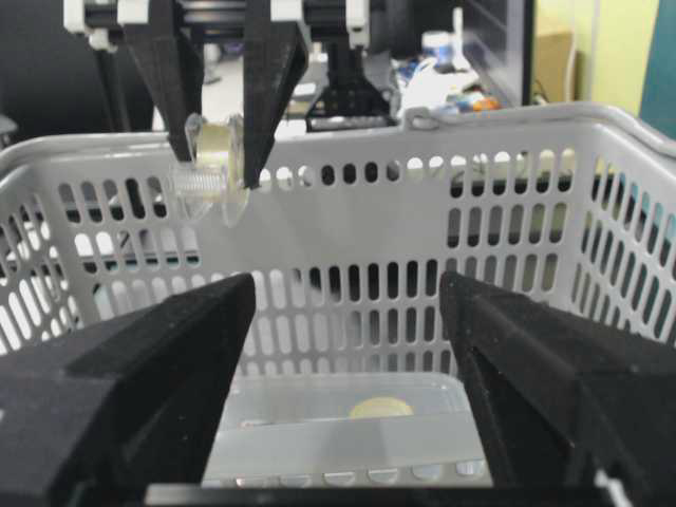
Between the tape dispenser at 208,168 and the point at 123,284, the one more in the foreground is the tape dispenser at 208,168.
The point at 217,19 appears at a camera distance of 27.4 cm.
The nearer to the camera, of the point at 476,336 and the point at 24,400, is the point at 24,400.
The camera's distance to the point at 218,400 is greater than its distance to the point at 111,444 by 4.8 cm.
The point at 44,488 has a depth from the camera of 7.2 cm.
